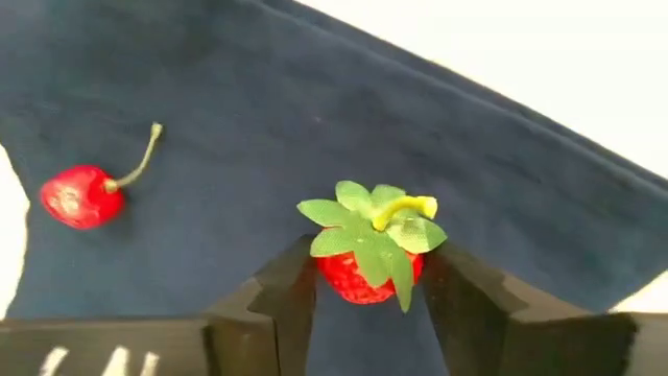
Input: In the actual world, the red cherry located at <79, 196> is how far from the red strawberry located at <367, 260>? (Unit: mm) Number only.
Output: 107
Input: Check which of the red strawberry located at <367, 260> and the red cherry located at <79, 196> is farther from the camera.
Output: red cherry
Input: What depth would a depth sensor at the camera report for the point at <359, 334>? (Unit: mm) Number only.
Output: 124
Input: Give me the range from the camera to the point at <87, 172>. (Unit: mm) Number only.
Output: 126
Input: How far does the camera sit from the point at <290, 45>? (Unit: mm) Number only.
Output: 96
